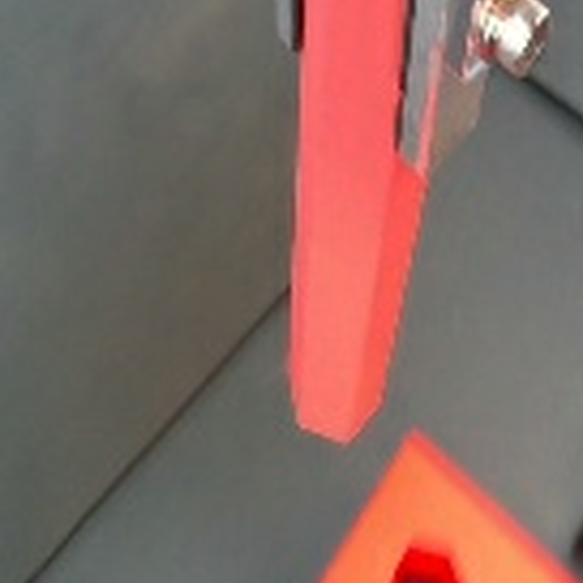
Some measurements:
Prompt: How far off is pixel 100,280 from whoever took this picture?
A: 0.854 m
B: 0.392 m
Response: B

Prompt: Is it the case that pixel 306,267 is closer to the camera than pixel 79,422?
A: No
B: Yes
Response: B

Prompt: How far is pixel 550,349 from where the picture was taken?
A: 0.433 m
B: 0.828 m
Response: A

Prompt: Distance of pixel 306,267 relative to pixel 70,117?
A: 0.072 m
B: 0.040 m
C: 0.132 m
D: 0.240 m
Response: D

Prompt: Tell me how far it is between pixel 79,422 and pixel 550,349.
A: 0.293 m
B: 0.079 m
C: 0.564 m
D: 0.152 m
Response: A

